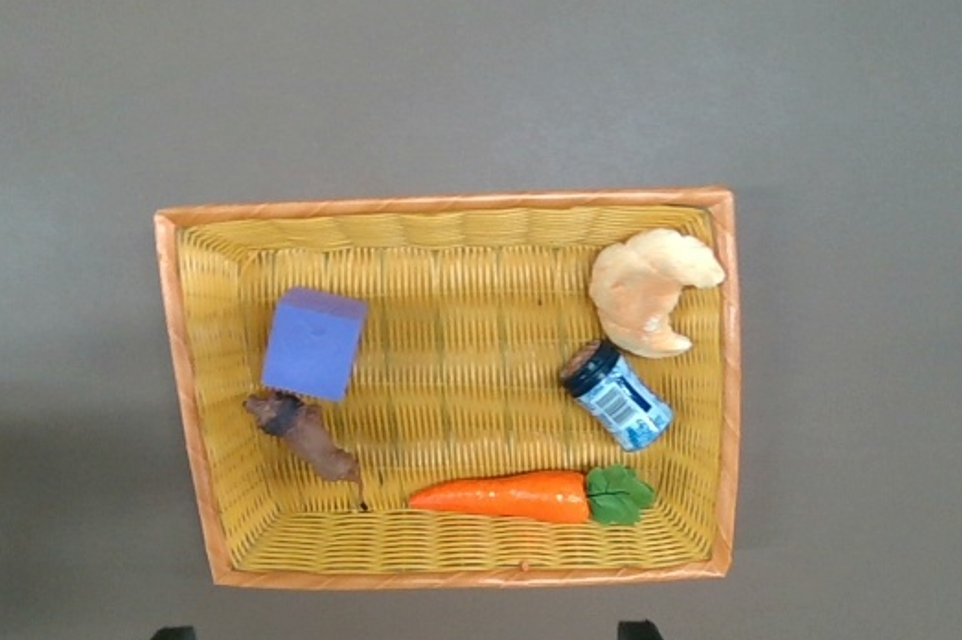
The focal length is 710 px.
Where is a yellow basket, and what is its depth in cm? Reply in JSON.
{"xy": [468, 280], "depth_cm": 54.7}
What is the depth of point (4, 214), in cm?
55.1
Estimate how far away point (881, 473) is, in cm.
57.3
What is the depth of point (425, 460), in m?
0.578
